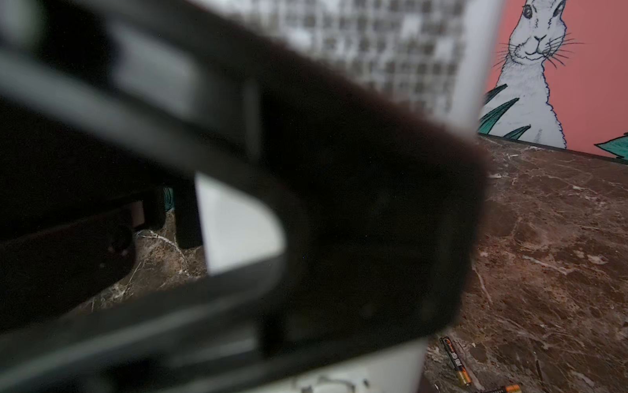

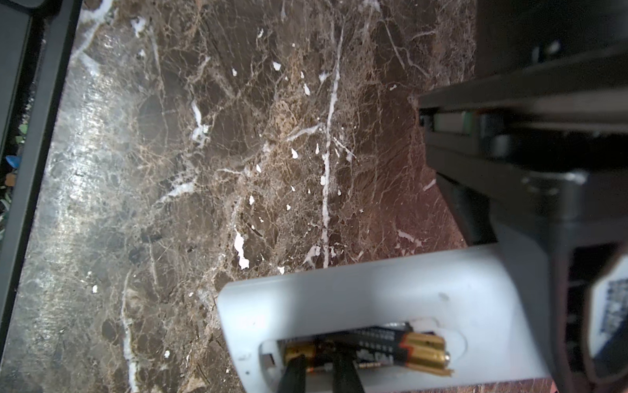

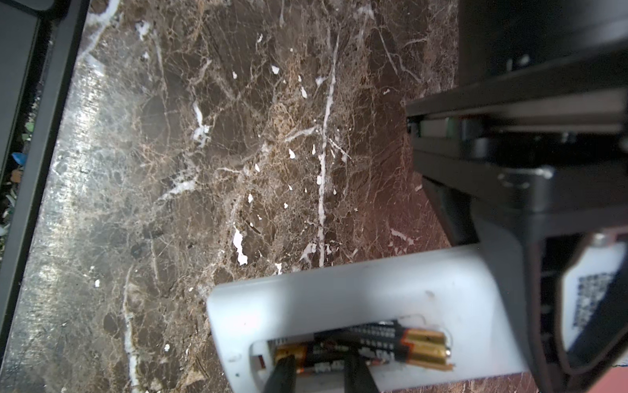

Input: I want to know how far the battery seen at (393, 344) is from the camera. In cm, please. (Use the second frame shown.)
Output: 8.3 cm
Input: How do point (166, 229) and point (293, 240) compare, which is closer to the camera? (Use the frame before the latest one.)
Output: point (166, 229)
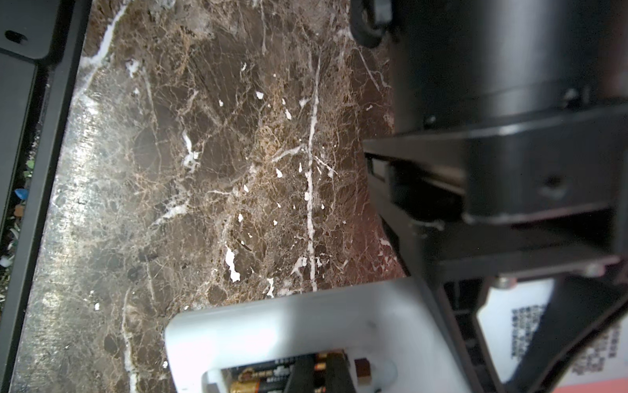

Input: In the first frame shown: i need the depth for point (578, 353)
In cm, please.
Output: 23.5 cm
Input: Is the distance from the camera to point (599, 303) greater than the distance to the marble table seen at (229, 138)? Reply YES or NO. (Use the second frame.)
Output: NO
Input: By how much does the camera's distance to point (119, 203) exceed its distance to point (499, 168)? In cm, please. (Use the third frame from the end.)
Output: 13.4 cm
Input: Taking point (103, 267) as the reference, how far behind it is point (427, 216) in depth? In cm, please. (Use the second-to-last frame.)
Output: 12.7 cm
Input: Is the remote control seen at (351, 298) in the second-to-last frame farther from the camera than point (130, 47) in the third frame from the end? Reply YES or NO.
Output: NO
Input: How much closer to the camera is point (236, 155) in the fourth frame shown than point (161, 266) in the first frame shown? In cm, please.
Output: 22.7 cm
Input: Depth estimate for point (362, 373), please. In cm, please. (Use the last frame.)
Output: 9.1 cm
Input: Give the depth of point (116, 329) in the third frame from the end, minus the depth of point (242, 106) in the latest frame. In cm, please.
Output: -5.7 cm
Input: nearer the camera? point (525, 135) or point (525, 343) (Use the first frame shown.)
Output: point (525, 343)
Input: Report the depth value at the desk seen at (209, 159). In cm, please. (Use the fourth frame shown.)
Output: 24.2 cm
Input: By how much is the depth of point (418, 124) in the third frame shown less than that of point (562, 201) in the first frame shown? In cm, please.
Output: 24.0 cm
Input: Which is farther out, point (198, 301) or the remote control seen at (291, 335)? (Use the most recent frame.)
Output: point (198, 301)
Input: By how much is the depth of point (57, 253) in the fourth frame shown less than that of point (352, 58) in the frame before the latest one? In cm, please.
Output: 8.0 cm
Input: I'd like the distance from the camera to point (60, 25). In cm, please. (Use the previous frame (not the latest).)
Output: 19.0 cm
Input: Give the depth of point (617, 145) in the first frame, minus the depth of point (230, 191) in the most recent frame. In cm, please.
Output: 14.3 cm
